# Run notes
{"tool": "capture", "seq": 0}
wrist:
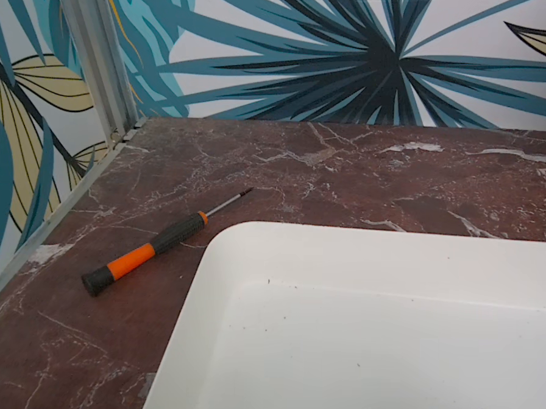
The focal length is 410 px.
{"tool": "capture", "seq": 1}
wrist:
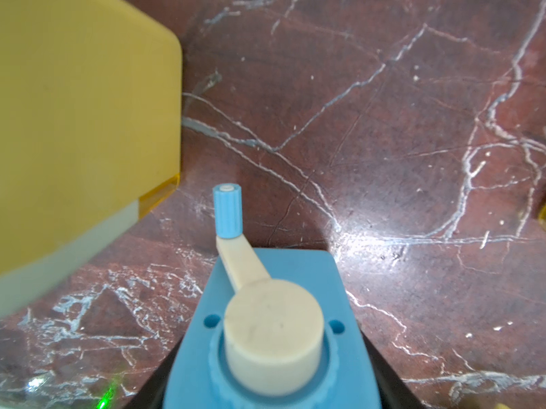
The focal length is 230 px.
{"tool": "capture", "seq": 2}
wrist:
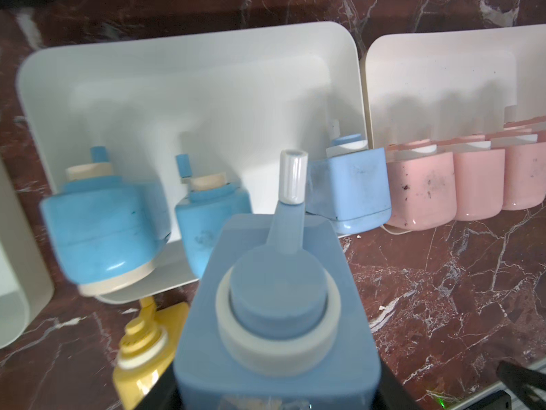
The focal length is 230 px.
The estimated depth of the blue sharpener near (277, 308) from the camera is 2.2 inches.
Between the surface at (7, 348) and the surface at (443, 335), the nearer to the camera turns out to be the surface at (7, 348).
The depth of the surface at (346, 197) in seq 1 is 4.2 inches.
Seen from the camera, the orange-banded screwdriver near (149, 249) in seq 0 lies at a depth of 11.2 inches.
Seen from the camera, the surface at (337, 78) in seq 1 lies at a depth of 3.5 inches.
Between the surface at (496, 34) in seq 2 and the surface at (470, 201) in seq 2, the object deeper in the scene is the surface at (496, 34) in seq 2.
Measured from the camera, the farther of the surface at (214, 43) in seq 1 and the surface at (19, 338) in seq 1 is the surface at (19, 338) in seq 1.
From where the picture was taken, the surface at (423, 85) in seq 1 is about 3.5 inches away.
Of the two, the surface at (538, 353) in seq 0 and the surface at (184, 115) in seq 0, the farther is the surface at (184, 115) in seq 0.
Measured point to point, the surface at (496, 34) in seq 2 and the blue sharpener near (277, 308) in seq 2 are 14.8 inches apart.
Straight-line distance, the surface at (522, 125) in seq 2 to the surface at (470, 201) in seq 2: 6.4 inches.
